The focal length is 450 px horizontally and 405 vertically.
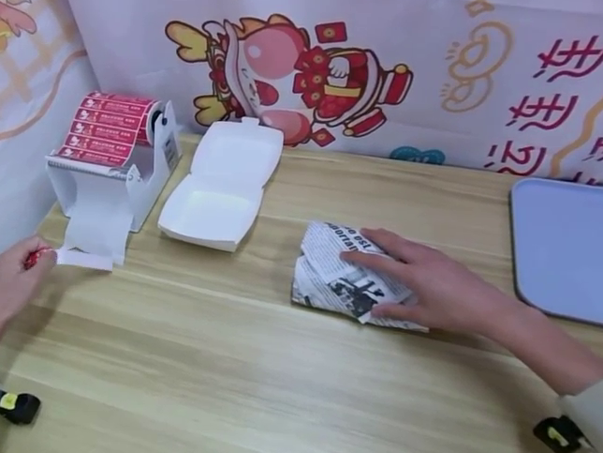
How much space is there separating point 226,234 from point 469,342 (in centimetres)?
30.6

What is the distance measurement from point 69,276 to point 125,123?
0.243m

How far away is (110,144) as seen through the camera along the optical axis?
0.578m

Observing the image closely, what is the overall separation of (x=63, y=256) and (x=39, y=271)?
5.7 cm

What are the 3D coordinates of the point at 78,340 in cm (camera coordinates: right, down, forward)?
(-27.4, 15.8, 52.7)

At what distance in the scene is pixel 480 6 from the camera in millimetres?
513

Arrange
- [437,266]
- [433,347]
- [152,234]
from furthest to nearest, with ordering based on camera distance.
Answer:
1. [152,234]
2. [433,347]
3. [437,266]

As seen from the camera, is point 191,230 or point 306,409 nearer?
point 306,409

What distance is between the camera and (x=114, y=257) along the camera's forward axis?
569 mm

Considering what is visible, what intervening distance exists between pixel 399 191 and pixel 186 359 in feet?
1.310

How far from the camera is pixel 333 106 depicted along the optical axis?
2.216 feet

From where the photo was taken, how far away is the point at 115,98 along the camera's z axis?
595mm

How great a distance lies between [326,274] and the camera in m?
0.545

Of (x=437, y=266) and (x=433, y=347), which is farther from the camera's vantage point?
(x=433, y=347)

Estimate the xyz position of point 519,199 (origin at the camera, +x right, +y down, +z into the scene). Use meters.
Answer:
(0.283, -0.042, 0.667)

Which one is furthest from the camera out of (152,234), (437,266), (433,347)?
(152,234)

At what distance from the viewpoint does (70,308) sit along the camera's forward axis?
1.800 ft

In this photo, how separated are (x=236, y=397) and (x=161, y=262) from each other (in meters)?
0.216

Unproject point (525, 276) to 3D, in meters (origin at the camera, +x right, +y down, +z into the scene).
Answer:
(0.258, 0.063, 0.602)

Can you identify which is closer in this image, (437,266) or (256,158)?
(437,266)

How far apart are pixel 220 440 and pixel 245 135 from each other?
0.456 m

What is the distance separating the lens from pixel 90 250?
58.4 cm

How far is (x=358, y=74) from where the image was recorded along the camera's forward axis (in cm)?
61.8
